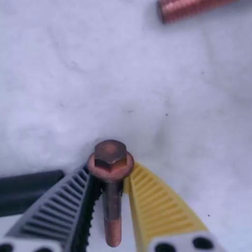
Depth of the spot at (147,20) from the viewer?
approx. 8.6 cm
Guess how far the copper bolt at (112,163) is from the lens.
approx. 9.7 cm
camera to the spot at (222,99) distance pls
approx. 10.5 cm
